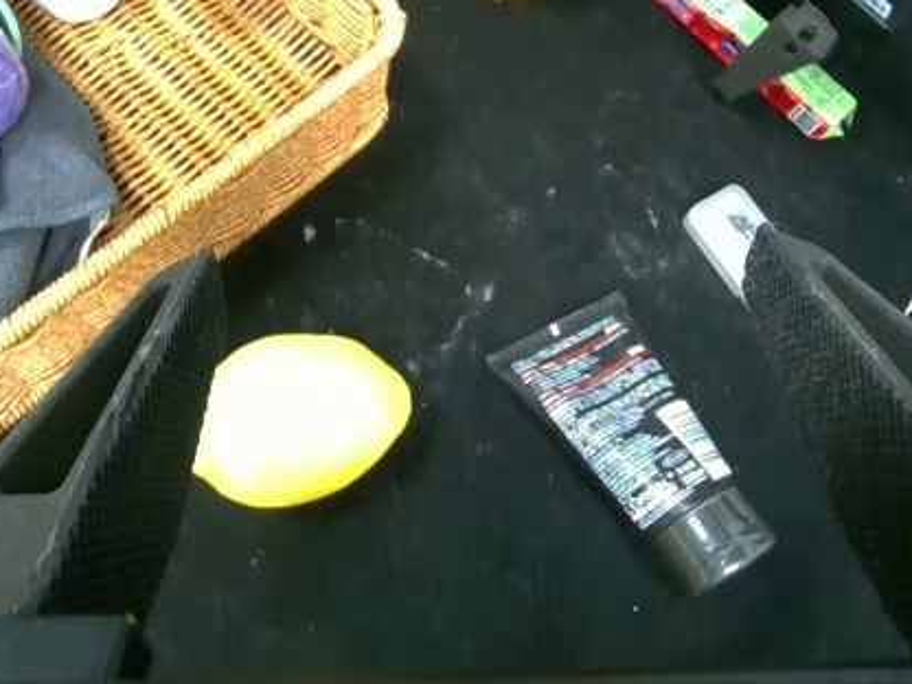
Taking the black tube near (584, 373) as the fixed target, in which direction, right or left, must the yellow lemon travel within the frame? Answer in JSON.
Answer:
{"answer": "right"}
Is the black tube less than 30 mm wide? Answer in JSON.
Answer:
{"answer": false}
